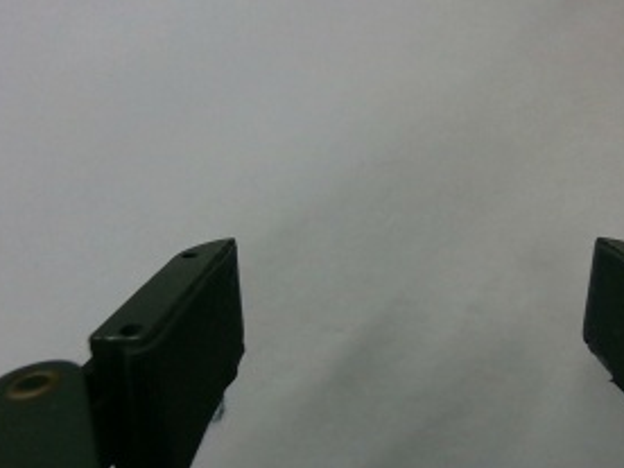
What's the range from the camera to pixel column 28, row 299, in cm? That's 18.3cm.
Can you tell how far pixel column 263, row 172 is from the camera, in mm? Roughly 173mm.
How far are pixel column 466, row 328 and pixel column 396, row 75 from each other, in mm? Straight line: 95mm.
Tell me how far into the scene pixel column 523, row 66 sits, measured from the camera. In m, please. Somewhere near 0.158m.
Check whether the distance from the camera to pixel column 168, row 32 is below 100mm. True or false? False
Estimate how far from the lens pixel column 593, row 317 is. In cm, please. Estimated at 8.7cm.
